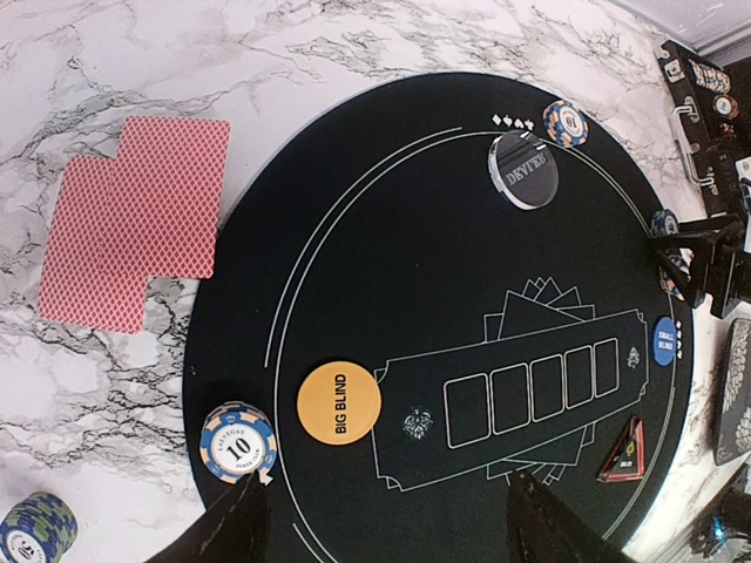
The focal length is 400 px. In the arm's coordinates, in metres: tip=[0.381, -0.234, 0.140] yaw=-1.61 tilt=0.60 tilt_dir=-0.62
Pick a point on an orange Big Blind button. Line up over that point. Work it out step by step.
Orange Big Blind button: pixel (340, 393)
Going straight down, the gripper lands at: (308, 400)
Offset right in the picture ≈ 0.019 m
Offset up in the picture ≈ 0.004 m
Picture right, in the arm's axes = (cos(yaw), sin(yaw)) = (cos(-1.61), sin(-1.61)) = (-0.039, -0.999)
Picture up, in the arm's axes = (-sin(yaw), cos(yaw)) = (0.999, -0.039)
Move = offset right × picture right + offset up × picture up = 0.019 × (-0.039, -0.999) + 0.004 × (0.999, -0.039) = (0.003, -0.019) m
Target = tip + move = (0.381, -0.234) + (0.003, -0.019) = (0.384, -0.253) m
Length of the move = √(0.003² + (-0.019)²) = 0.019 m
Lined up before moving (within 0.02 m)? 0.019 < 0.02, so yes
